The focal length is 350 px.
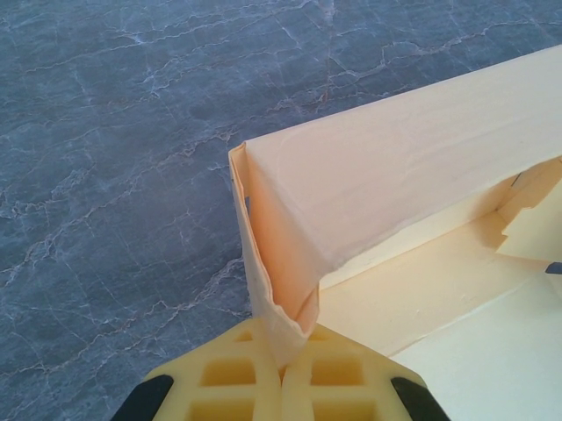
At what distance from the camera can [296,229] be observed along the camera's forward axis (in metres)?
0.07

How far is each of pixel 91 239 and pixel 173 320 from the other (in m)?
0.06

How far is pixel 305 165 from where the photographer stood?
0.08 m

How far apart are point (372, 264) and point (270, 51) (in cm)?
15.9

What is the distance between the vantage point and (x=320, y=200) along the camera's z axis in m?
0.07

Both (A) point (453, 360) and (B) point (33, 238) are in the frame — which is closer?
(A) point (453, 360)

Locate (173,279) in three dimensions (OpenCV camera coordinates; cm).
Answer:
(-5.1, 3.3, 16.9)

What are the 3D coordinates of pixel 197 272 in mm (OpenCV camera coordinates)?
(-39, 30, 171)

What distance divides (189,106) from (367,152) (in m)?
0.16

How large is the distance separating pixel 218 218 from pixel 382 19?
0.20 m

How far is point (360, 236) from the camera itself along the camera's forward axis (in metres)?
0.06

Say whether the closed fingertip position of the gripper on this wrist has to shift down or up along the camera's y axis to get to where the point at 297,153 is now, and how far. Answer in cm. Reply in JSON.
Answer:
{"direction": "up", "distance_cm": 4.8}

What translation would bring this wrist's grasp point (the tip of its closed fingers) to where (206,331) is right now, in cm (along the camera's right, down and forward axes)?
(-3.4, 2.2, 6.7)

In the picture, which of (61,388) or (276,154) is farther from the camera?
(61,388)

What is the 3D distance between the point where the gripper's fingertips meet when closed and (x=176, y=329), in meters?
0.08

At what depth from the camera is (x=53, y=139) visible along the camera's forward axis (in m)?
0.19

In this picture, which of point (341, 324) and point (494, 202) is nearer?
point (341, 324)

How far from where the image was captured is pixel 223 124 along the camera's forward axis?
0.21 metres

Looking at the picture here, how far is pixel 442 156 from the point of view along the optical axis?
0.08 m

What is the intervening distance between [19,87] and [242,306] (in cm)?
18.5

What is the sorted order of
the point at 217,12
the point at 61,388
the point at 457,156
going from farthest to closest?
the point at 217,12 > the point at 61,388 > the point at 457,156

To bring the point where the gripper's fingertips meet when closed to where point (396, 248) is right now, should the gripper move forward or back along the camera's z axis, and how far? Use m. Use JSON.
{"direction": "forward", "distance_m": 0.072}

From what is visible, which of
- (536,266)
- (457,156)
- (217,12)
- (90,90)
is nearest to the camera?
(457,156)

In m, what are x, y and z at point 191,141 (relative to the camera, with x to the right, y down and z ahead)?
(-0.049, -0.040, 0.200)

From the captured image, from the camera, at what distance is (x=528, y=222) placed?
0.15 m

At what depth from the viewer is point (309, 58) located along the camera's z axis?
23.4 centimetres

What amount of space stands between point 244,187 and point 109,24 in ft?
0.69
